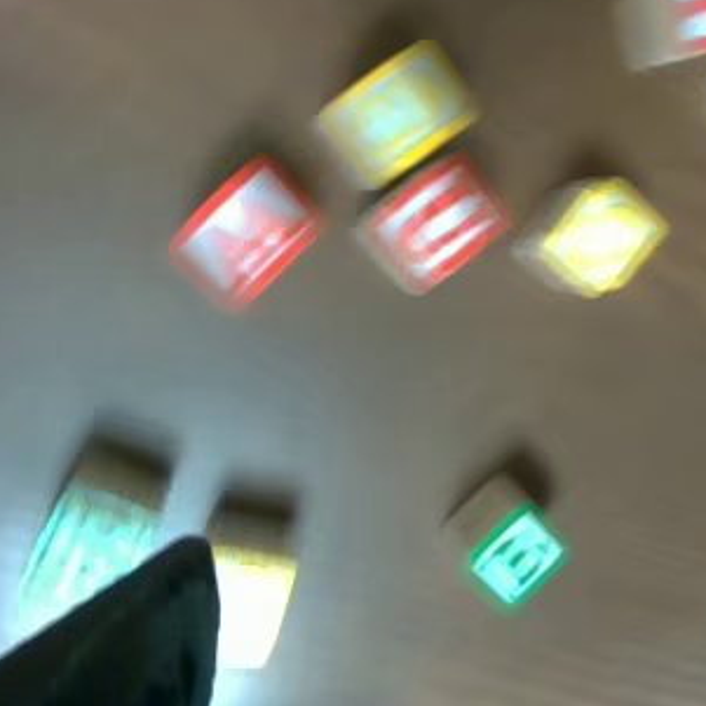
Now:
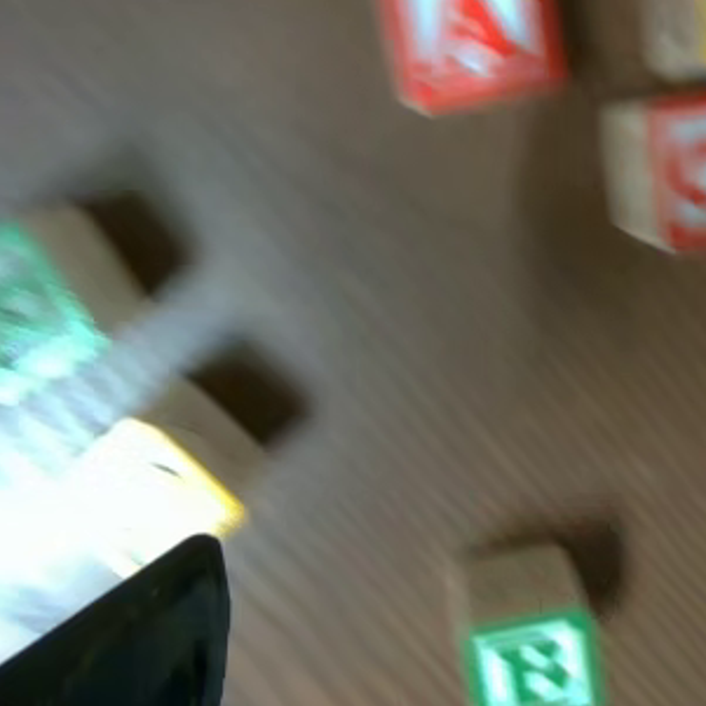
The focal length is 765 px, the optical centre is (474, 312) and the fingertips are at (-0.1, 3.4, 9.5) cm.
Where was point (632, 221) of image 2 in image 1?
[406, 285]
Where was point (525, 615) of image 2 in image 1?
[498, 524]
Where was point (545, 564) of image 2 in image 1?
[497, 488]
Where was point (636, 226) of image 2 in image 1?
[410, 286]
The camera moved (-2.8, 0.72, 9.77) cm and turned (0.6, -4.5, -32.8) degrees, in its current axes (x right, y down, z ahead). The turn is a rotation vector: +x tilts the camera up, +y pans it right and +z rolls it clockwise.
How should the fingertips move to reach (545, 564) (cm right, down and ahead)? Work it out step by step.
Match in image 1: (497, 488)
Lens distortion: small
Without the rotation = (497, 488) rotated by (-0.6, 4.5, 32.8) degrees = (452, 497)
Parallax in x = 452 - 545 = -93 px
Pixels from centre = 452 - 474 = -22 px
Depth = (focal length · move right - pixels from centre · move ahead) / parallax = (765 · (-2.8) - (-22) · 9.77) / (-93) = (-2142 - (-214.94)) / (-93) = -1927.06 / (-93) = 20.7 cm
Right of the camera = (x - centre x) · depth / focal length = (545 - 474) · 20.7 / 765 = 1.9 cm
Down from the camera = (y - centre y) · depth / focal length = (564 - 312) · 20.7 / 765 = 6.8 cm
From the fingertips = (right, down, depth) - fingertips = (1.9, 6.8, 20.7) - (-0.1, 3.4, 9.5) = (2.0, 3.4, 11.2) cm
Between the fingers? no
